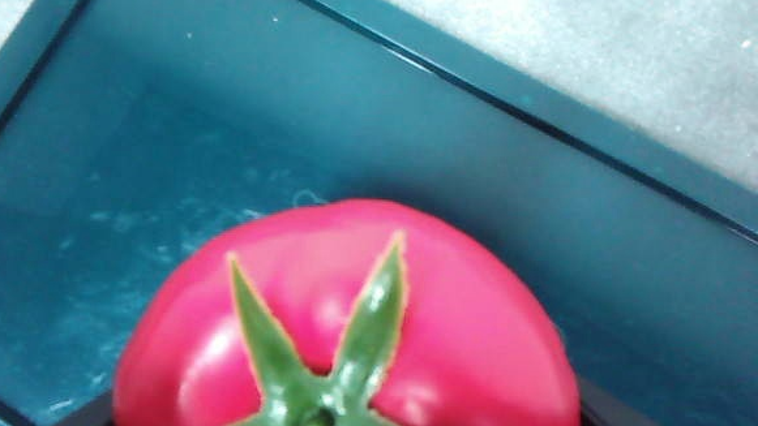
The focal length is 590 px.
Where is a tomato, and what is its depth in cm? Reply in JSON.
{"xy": [475, 379], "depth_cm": 8.5}
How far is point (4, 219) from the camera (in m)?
0.164
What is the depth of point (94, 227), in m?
0.163
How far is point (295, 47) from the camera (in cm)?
16.8
